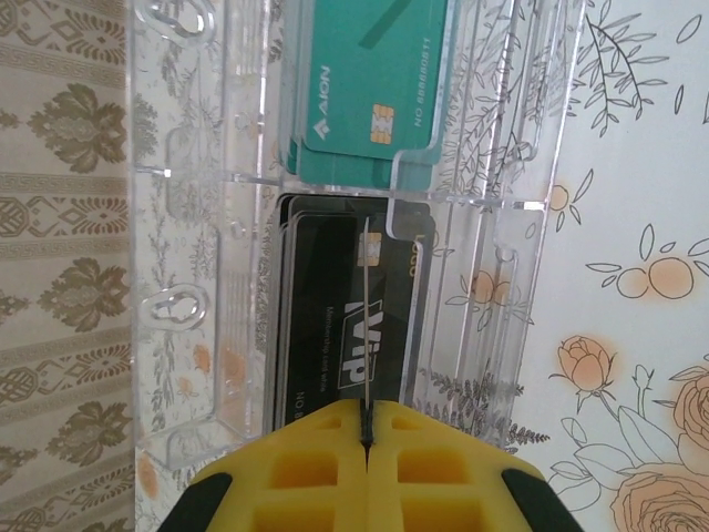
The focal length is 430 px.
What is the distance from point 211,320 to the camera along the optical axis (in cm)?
29.6

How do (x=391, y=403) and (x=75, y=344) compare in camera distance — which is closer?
(x=391, y=403)

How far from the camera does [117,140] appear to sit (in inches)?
14.45

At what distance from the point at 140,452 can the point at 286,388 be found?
0.35m

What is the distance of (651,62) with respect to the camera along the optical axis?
128 mm

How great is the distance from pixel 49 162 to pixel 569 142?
1.208 feet

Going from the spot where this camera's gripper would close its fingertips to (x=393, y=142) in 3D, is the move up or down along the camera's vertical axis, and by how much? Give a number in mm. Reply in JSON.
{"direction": "up", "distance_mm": 76}

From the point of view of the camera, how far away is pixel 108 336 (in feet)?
1.32

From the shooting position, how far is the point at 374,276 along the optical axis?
14.1 cm

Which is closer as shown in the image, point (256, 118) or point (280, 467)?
point (280, 467)

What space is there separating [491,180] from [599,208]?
3.9 centimetres

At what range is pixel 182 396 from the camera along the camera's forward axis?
334 mm

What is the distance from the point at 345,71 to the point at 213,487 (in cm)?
10.8

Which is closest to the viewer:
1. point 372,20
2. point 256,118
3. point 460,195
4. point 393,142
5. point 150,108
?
point 372,20

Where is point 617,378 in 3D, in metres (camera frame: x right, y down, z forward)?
(0.086, 0.037, 0.142)

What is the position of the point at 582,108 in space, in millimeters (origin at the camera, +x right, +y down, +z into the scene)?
(74, -52, 141)

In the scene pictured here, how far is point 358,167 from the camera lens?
0.14 m

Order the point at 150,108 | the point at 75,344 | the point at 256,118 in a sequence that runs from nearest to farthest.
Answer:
the point at 256,118 < the point at 150,108 < the point at 75,344

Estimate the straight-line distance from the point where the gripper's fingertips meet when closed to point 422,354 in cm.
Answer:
9.9

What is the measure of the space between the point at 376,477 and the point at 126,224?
15.59 inches

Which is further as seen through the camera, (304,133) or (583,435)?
(583,435)

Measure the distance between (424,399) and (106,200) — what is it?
0.33m

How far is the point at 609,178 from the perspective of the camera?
13.8 centimetres

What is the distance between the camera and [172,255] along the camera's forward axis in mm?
320

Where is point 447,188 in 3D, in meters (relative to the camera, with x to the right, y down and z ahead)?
(0.036, -0.031, 0.173)

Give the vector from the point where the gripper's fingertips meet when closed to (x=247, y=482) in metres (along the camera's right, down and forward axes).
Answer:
(-0.018, -0.003, -0.032)

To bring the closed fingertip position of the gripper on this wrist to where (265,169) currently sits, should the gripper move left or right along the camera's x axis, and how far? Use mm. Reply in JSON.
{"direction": "left", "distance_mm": 54}
